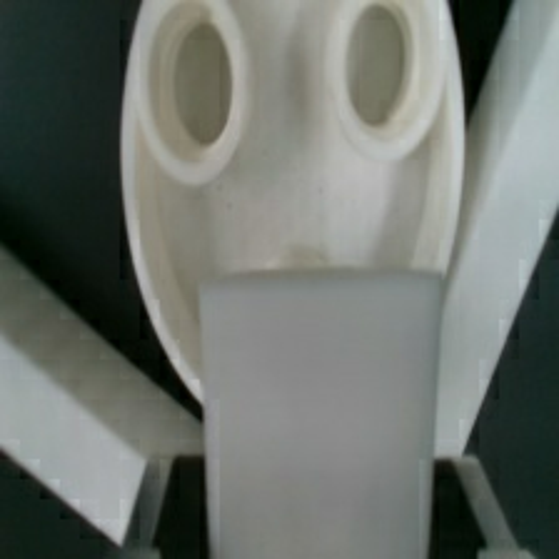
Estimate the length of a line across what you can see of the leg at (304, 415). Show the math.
Physical size ≈ 3.9 cm
Opposite edges: (205, 415), (432, 415)
Size in the image = 432 - 205 = 227 px
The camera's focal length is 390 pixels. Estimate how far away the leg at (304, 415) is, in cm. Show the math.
Depth = focal length · physical size / size in the image = 390 · 3.9 / 227 = 6.7 cm
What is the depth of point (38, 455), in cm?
12.7
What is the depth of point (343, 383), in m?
0.067
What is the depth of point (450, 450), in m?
0.127
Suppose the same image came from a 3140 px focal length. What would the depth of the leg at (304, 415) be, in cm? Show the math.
Depth = focal length · physical size / size in the image = 3140 · 3.9 / 227 = 53.9 cm
